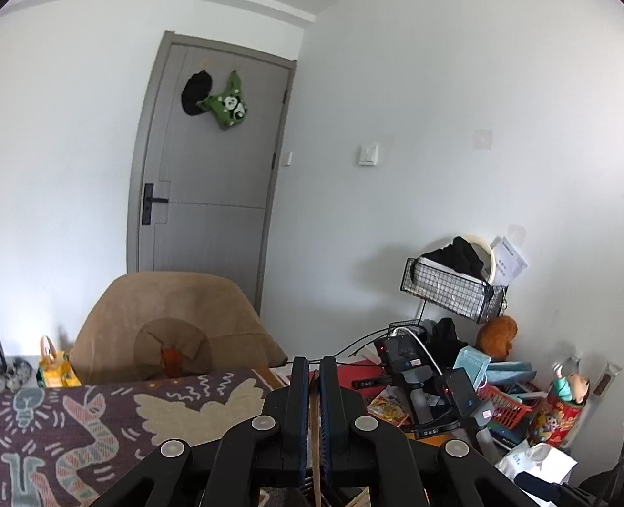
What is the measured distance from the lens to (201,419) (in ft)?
1.422

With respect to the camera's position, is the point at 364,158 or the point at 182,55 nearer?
the point at 364,158

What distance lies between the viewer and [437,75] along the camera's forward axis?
2.712 ft

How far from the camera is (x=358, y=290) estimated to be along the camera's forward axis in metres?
1.159

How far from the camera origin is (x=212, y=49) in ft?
4.500

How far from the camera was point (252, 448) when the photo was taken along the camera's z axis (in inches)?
2.48

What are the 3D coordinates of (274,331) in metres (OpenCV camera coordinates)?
(-0.236, 0.484, 1.779)

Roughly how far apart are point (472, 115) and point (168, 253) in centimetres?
161.9

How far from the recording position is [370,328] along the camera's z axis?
108.4 centimetres

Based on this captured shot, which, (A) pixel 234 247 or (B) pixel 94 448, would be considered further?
(A) pixel 234 247

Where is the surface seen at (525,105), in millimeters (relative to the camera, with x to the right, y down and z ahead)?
(585, -437, 580)

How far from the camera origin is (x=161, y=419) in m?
0.407

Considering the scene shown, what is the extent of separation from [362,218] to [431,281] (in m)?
0.512

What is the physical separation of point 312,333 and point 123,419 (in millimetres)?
1102

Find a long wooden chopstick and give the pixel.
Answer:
(316,454)

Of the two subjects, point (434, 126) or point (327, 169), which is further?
point (327, 169)

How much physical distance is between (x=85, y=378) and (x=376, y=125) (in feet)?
4.227

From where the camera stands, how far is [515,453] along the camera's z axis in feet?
1.024
